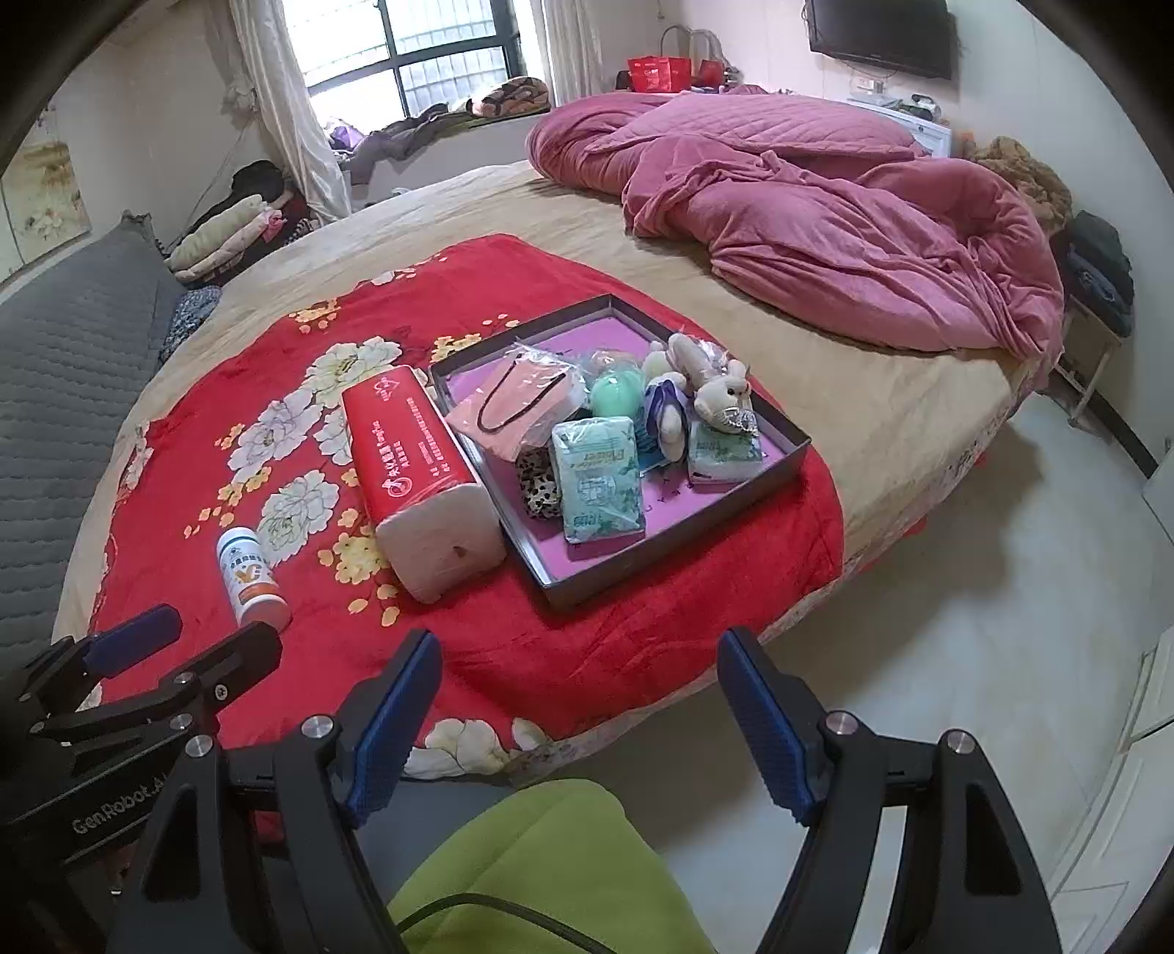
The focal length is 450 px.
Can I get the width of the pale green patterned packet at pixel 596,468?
about 2.1 inches
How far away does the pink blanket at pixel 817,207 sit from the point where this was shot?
about 16.3 inches
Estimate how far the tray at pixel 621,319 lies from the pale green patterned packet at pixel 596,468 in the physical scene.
about 11.0 inches
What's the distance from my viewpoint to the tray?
about 19.0 inches
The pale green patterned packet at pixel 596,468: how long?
about 3.1 inches
